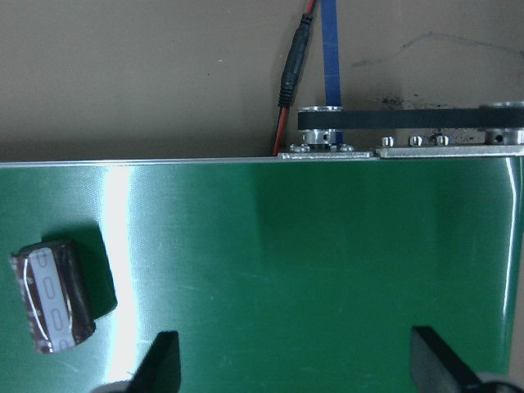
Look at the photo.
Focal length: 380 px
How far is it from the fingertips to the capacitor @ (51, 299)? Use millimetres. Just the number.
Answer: 132
